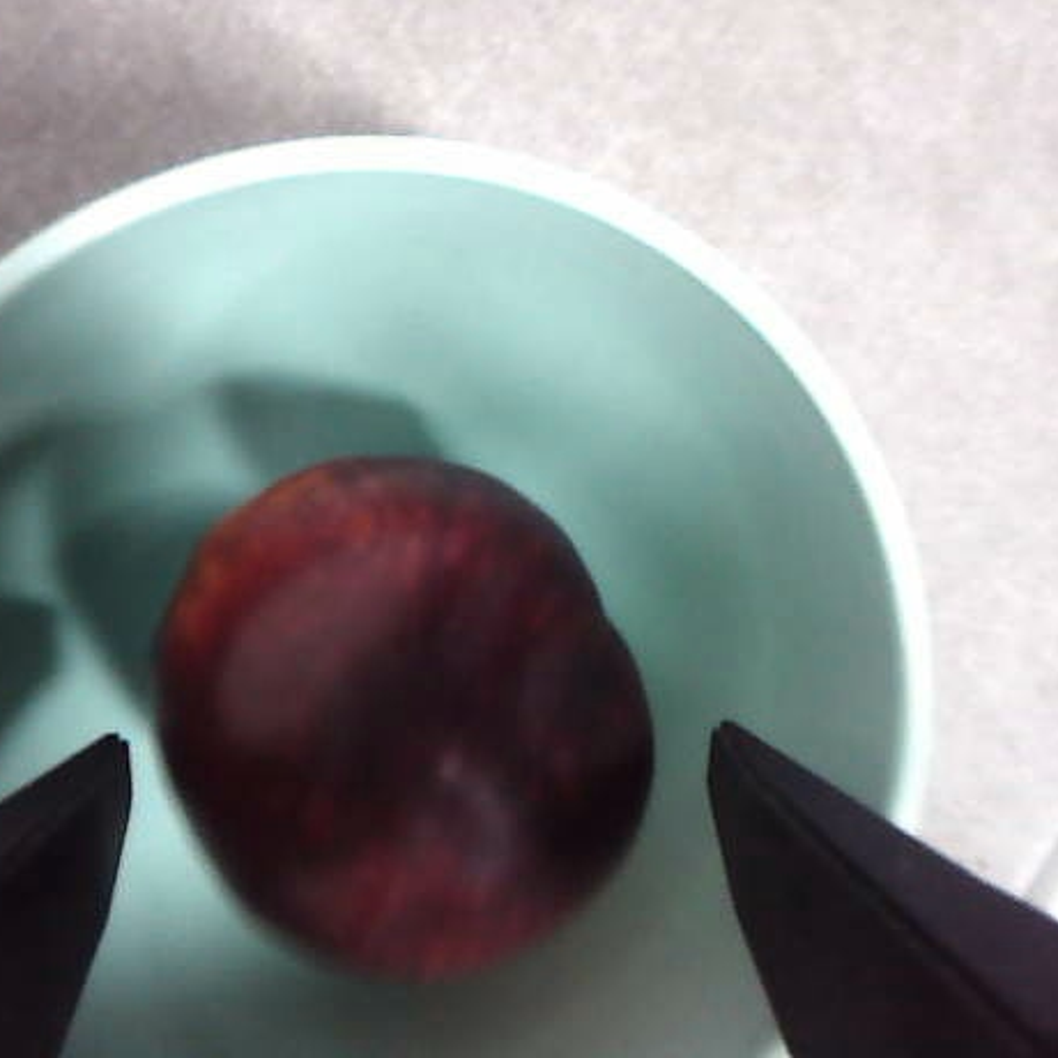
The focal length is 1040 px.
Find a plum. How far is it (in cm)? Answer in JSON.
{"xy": [401, 737], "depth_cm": 10.4}
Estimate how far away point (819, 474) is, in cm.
12.6
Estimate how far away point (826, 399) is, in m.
0.12
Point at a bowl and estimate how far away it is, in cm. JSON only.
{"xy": [364, 162], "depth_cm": 10.5}
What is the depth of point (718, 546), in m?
0.14
